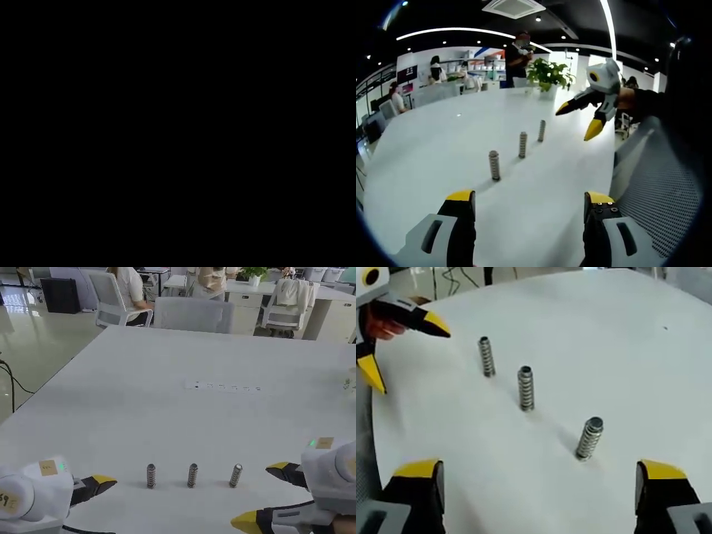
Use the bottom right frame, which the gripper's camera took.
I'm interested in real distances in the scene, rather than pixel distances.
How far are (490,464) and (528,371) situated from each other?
4.00 inches

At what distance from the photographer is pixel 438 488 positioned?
0.239ft

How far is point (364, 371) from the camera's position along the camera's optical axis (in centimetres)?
16.0

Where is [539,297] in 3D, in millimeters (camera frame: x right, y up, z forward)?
(16, 276, 498)

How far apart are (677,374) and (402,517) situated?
1.254 ft

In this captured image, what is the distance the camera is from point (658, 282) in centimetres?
74.8

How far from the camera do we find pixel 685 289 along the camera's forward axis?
0.712 m

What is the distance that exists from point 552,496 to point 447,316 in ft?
1.470

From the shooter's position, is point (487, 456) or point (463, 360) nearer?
point (487, 456)

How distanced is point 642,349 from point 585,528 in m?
0.318

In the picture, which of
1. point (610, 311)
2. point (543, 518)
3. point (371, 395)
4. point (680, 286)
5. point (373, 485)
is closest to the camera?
point (543, 518)

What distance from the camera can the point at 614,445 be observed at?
206 mm

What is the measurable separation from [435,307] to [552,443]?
497 millimetres

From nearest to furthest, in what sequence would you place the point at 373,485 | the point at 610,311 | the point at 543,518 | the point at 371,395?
the point at 543,518 < the point at 373,485 < the point at 371,395 < the point at 610,311

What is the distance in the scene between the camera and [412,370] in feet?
0.969

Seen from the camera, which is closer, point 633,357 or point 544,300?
point 633,357

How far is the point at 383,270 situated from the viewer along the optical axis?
0.575 feet

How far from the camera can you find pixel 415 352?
0.328 m

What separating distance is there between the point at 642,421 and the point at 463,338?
329mm

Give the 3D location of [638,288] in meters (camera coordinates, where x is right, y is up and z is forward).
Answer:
(0.405, 0.415, 0.617)

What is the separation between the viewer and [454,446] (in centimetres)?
20.7

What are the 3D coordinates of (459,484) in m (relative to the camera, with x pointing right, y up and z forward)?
(-0.072, -0.084, 0.178)

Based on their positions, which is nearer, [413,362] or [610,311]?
[413,362]
